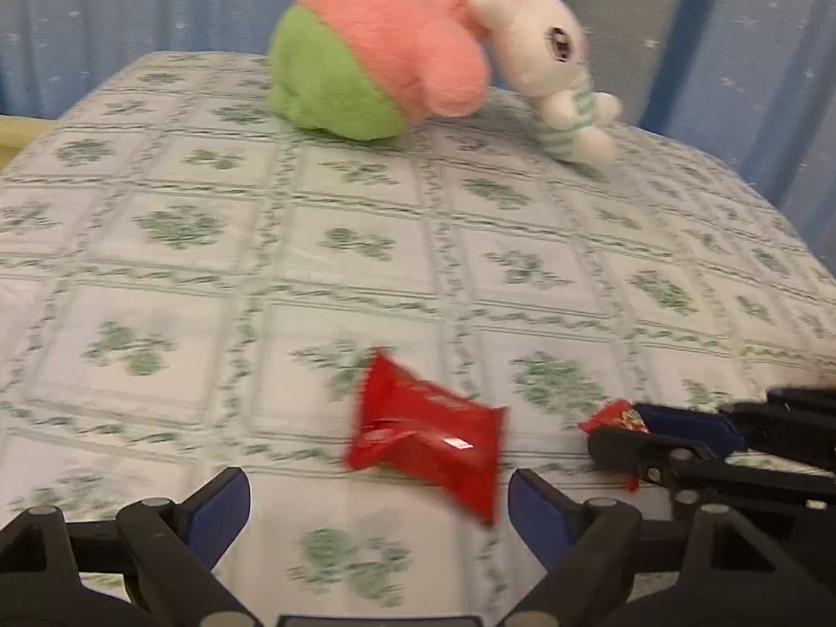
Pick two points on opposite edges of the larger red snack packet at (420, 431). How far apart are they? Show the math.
Physical size ≈ 5.7 cm
Edge pixels: (356, 405), (499, 464)
Size in pixels = √((499 − 356)² + (464 − 405)²) = 155 px
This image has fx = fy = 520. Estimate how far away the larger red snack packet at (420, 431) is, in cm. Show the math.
Depth = focal length × physical size / size in pixels = 520 × 5.7 / 155 = 19.1 cm
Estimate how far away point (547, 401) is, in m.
0.235
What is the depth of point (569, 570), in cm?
7.3
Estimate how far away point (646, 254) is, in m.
0.342
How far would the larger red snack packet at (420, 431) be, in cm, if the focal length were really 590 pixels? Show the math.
Depth = focal length × physical size / size in pixels = 590 × 5.7 / 155 = 21.7 cm
